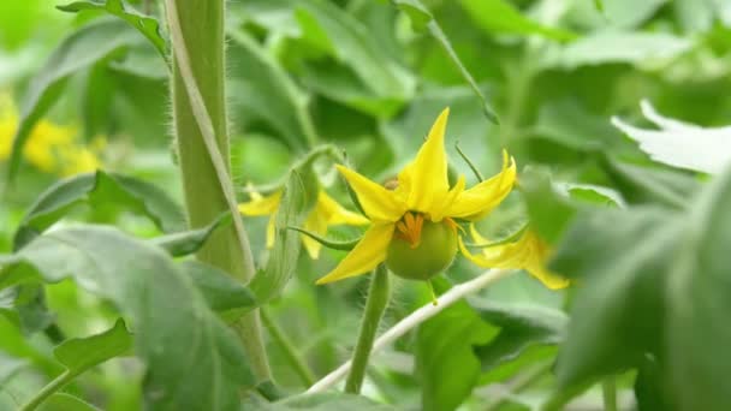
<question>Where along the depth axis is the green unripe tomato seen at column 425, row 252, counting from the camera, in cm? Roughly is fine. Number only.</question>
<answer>22</answer>
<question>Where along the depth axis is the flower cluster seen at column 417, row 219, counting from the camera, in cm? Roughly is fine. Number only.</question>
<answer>22</answer>
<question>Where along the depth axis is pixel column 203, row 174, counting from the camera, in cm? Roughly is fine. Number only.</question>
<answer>24</answer>
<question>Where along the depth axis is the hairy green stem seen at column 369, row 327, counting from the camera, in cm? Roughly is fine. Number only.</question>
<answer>24</answer>
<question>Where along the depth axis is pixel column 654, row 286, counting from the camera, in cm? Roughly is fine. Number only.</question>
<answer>17</answer>
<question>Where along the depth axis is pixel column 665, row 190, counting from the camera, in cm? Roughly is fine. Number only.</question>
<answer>19</answer>
